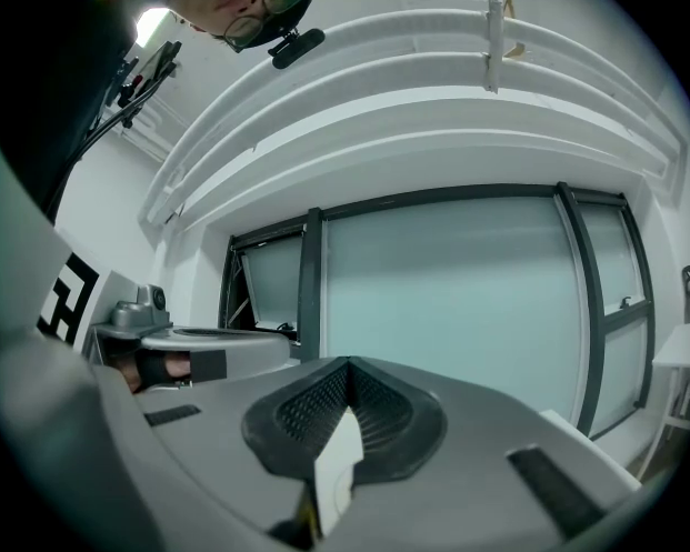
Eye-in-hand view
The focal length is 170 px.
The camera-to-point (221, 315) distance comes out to 111.8 cm.
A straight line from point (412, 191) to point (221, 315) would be 155.0 cm long.
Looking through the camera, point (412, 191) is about 79.8 cm away.
